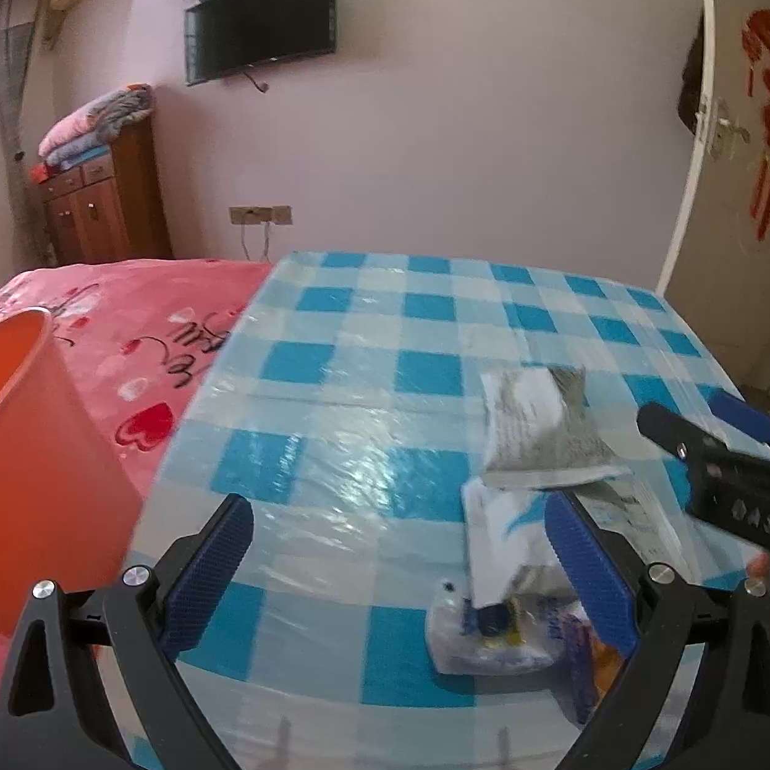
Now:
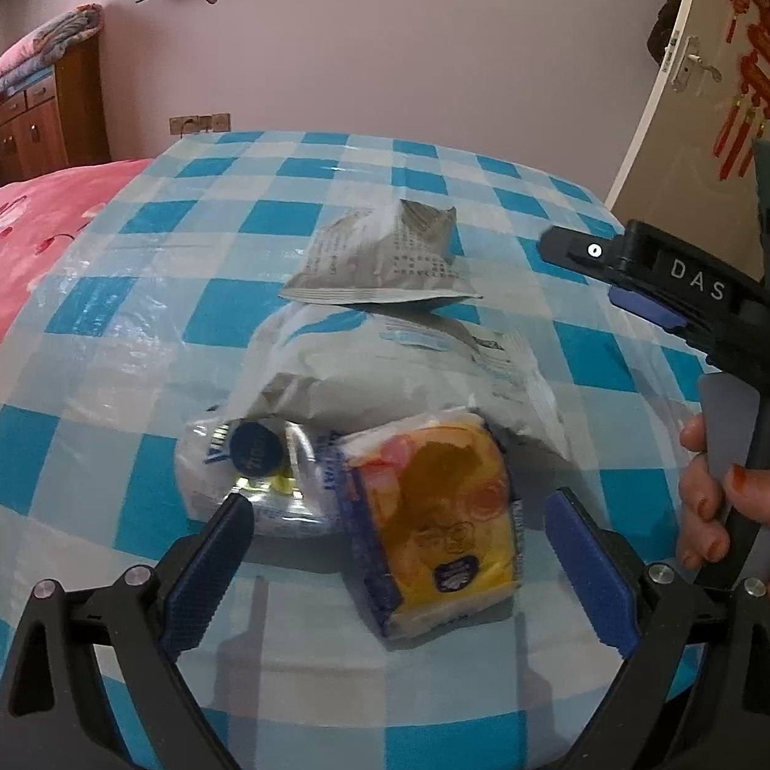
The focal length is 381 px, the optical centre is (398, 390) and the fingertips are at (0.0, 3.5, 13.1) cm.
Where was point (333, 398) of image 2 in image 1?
[559, 578]
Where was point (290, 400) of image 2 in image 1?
[530, 583]
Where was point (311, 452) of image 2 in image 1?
[536, 613]
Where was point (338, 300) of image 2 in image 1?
[531, 484]
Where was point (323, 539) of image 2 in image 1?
[543, 669]
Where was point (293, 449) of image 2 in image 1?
[519, 612]
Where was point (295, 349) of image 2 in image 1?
[524, 541]
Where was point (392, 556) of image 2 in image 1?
[598, 674]
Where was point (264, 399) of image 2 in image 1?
[512, 585]
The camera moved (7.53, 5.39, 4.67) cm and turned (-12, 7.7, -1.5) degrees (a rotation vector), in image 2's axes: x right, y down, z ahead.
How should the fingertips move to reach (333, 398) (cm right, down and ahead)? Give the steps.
Same point in image 1: (559, 578)
Lens distortion: too large to triangulate
Estimated depth ≈ 13.4 cm
Right of the camera = (x - centre x) · depth / focal length = (333 - 398) · 13.4 / 381 = -2.3 cm
Down from the camera = (y - centre y) · depth / focal length = (398 - 390) · 13.4 / 381 = 0.3 cm
From the fingertips = (right, down, depth) - fingertips = (-2.3, 0.3, 13.4) - (0.0, 3.5, 13.1) = (-2.3, -3.2, 0.3) cm
Between the fingers? no
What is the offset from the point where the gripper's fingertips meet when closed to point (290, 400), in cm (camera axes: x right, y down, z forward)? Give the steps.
Same point in image 1: (530, 583)
Lens distortion: too large to triangulate
Estimated depth ≈ 13.0 cm
Right of the camera = (x - centre x) · depth / focal length = (290 - 398) · 13.0 / 381 = -3.7 cm
Down from the camera = (y - centre y) · depth / focal length = (400 - 390) · 13.0 / 381 = 0.3 cm
From the fingertips = (right, down, depth) - fingertips = (-3.7, 0.3, 13.0) - (0.0, 3.5, 13.1) = (-3.7, -3.2, -0.1) cm
Between the fingers? no
